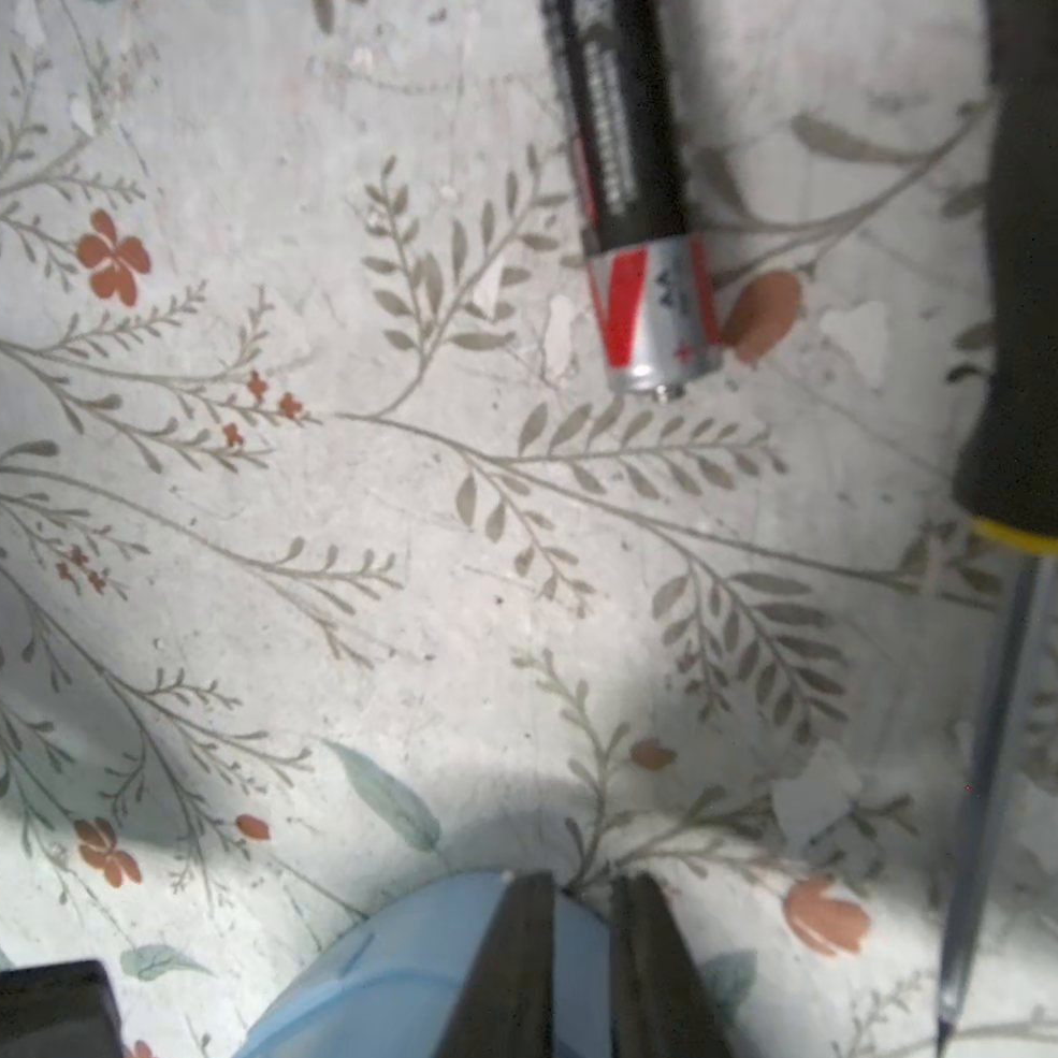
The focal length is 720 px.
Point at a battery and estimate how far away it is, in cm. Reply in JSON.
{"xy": [622, 136], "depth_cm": 7.3}
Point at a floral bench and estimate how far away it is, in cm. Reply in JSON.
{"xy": [149, 539], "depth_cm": 13.1}
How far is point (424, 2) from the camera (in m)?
0.089
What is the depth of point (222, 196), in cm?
10.6
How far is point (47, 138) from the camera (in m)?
0.114
